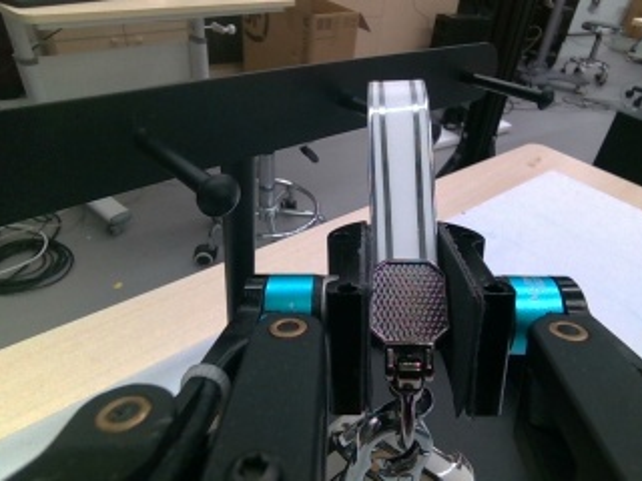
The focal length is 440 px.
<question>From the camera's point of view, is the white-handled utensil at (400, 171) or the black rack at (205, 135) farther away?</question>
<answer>black rack</answer>
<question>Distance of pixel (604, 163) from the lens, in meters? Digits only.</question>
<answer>1.883</answer>
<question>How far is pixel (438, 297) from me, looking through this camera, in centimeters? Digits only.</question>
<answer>8.9</answer>
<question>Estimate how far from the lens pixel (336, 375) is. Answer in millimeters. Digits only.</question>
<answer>80</answer>
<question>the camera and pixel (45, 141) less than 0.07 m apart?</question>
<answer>no</answer>
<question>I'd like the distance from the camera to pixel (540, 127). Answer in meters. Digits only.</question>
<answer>2.472</answer>
